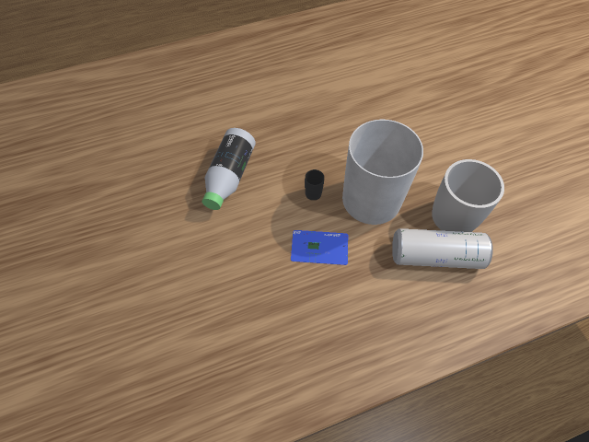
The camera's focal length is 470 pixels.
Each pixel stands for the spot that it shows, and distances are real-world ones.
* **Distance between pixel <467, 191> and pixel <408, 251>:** 0.164 m
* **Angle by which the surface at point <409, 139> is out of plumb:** 1 deg
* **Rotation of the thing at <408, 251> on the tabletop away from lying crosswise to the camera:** 3 deg
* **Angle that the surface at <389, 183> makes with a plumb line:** 1 deg
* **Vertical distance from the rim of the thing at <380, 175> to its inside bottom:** 0.130 m
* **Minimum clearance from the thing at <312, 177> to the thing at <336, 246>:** 0.057 m
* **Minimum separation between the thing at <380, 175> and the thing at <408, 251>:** 0.030 m
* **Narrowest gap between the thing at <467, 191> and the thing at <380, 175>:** 0.041 m
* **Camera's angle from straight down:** 30 deg
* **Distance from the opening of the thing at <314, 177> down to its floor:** 0.044 m
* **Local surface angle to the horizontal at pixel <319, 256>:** 0 deg
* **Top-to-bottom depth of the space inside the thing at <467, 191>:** 0.090 m
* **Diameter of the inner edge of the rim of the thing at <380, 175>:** 0.099 m
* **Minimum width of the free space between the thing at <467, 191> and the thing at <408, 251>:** 0.007 m
